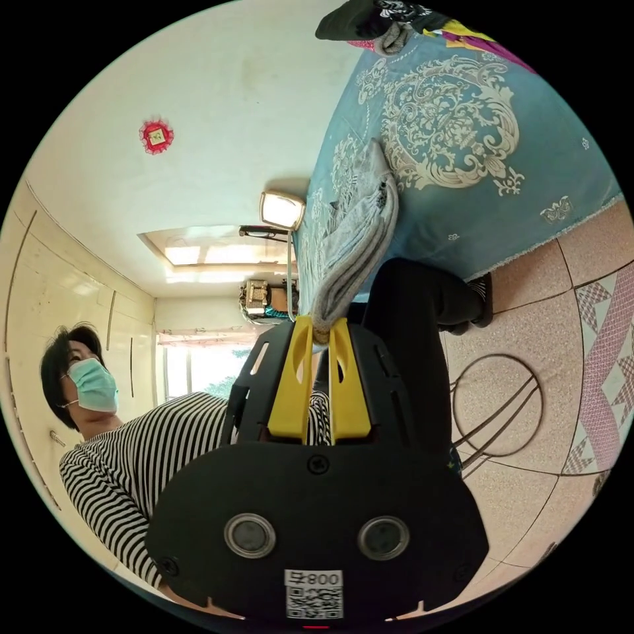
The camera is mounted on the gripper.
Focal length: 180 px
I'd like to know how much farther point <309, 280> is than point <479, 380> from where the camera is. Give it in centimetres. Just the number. 60.3
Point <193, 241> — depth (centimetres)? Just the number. 181.8
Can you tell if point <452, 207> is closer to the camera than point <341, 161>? yes
